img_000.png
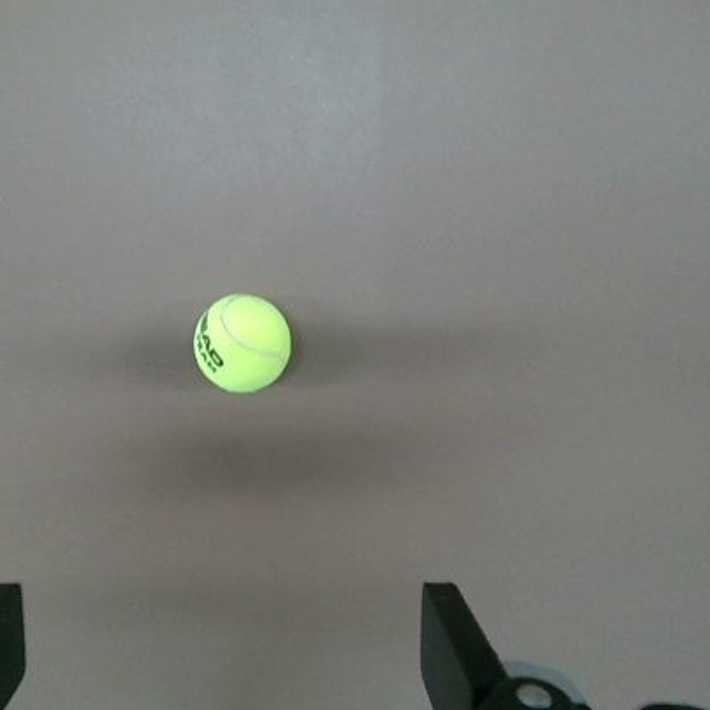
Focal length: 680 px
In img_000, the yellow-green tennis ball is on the left.
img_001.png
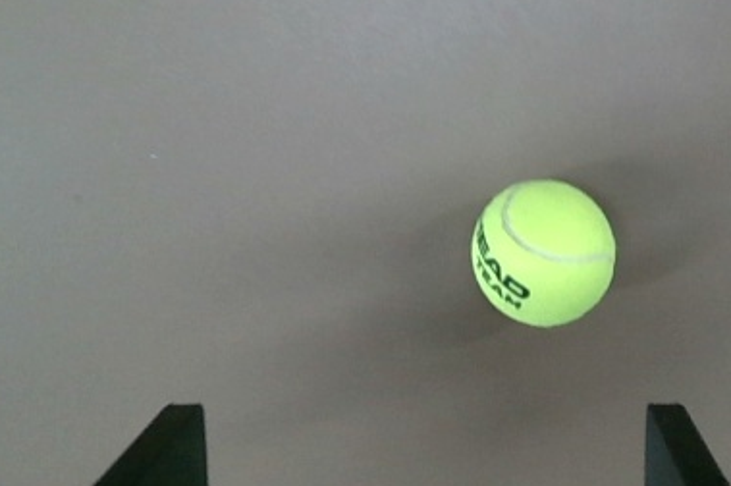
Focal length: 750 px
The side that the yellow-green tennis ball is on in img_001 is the right.
